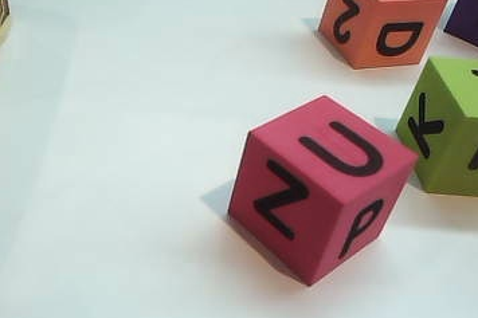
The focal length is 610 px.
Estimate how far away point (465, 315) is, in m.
0.25
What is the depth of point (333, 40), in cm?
41.4
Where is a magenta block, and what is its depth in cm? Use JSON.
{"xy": [320, 179], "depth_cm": 23.3}
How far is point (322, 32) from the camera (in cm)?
42.5
